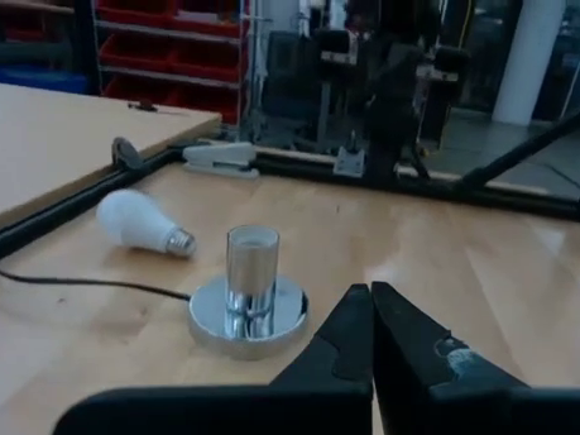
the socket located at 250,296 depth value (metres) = 0.313
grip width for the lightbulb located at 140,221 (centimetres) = 5.7
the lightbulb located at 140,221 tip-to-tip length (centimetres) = 9.5
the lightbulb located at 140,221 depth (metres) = 0.410
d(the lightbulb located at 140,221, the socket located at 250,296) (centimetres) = 17.4
